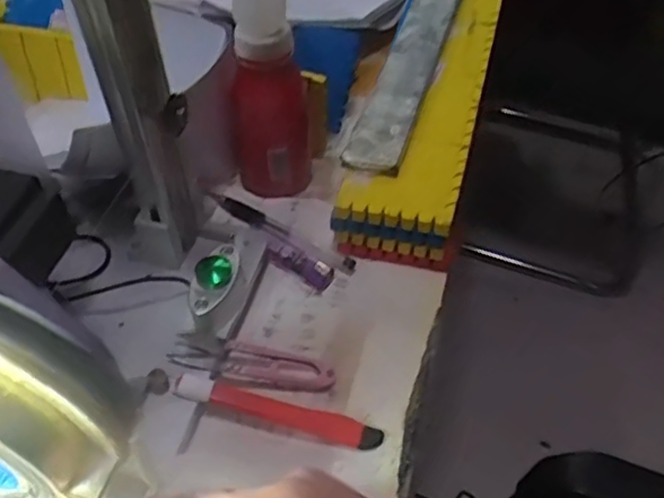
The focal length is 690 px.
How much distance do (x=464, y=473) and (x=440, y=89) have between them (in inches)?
54.45

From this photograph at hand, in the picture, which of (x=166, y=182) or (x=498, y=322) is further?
(x=498, y=322)

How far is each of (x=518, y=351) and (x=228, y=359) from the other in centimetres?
122.8

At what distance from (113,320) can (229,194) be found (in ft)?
0.475

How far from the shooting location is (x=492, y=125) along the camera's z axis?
62.65 inches

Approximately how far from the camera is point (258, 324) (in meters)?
0.461

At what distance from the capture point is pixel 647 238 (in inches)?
50.35

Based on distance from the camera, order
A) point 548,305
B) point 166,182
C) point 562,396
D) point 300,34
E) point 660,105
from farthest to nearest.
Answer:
point 562,396
point 548,305
point 660,105
point 300,34
point 166,182

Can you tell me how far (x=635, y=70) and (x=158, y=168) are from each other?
89.5 cm

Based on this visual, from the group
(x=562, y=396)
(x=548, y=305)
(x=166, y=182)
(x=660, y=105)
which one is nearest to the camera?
(x=166, y=182)

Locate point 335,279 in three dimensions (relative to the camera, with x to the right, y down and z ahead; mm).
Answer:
(3, 22, 488)

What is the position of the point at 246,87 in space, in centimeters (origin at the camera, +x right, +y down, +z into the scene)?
(-6.1, -11.5, 48.7)

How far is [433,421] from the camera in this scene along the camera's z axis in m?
1.701

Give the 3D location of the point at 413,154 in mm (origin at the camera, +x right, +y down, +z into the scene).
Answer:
(58, -68, 495)

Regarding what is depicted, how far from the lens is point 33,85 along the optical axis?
0.618m

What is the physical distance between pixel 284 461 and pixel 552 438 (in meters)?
1.404

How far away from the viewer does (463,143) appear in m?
0.510

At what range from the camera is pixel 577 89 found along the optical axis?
1.227m

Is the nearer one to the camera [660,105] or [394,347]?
[394,347]

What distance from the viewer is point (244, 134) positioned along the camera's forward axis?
20.29 inches

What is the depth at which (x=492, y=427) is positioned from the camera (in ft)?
5.479

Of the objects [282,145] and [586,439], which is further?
[586,439]

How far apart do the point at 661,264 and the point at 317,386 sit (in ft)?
3.584
